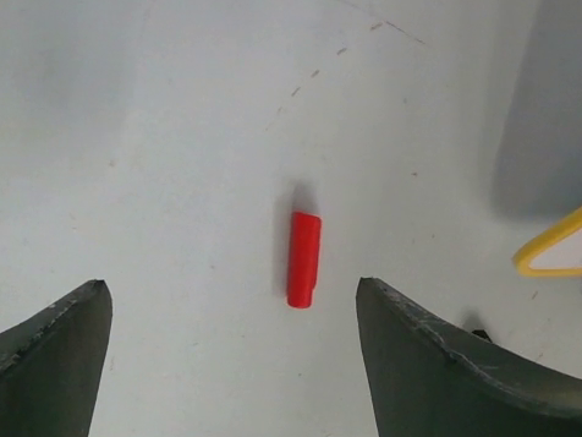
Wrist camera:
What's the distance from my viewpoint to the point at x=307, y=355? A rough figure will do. 246 mm
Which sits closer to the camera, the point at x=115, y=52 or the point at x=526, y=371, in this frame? the point at x=526, y=371
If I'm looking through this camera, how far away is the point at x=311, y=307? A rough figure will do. 242 mm
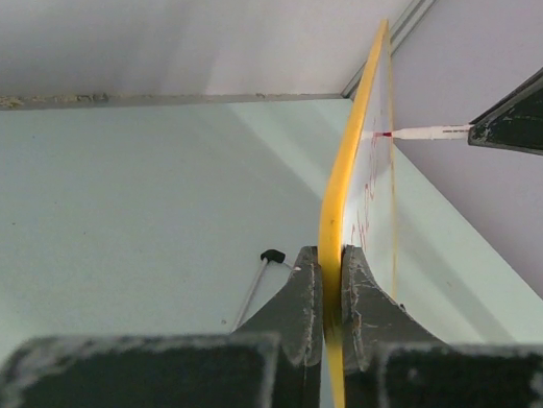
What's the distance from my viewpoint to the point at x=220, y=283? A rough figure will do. 404 mm
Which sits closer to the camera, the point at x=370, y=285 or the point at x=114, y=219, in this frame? the point at x=370, y=285
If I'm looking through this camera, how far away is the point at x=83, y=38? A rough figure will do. 450 mm
